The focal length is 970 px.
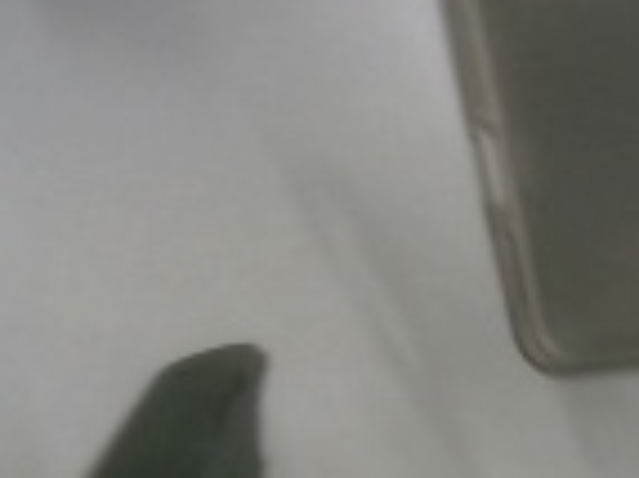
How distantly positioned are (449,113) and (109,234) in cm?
9.1

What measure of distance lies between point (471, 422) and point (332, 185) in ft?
0.221

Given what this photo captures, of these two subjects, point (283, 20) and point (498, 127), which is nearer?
point (498, 127)

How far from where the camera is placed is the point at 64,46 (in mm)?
252

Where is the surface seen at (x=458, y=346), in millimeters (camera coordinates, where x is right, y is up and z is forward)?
(31, -24, 212)

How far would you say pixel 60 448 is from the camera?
19.0cm

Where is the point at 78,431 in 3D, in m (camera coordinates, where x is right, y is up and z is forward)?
(-0.047, -0.038, 0.192)

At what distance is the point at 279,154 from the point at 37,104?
58 millimetres

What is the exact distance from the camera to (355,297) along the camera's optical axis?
0.217 meters

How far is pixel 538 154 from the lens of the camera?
16.8 cm

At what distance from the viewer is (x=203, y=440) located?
0.081m

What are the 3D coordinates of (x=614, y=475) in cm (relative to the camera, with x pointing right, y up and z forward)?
(6.2, -5.0, 19.6)

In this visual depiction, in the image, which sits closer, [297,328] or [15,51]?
[297,328]

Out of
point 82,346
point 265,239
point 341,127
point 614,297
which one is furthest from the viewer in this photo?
point 341,127

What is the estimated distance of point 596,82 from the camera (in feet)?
0.528

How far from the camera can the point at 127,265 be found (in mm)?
216

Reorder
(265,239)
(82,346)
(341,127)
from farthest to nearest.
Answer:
1. (341,127)
2. (265,239)
3. (82,346)

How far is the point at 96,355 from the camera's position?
0.203 metres

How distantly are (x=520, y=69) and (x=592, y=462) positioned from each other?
0.084 metres

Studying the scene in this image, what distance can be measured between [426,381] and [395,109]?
78mm

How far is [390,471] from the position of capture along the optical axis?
193 mm

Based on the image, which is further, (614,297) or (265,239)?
(265,239)

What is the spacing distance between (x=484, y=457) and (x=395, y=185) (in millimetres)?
72
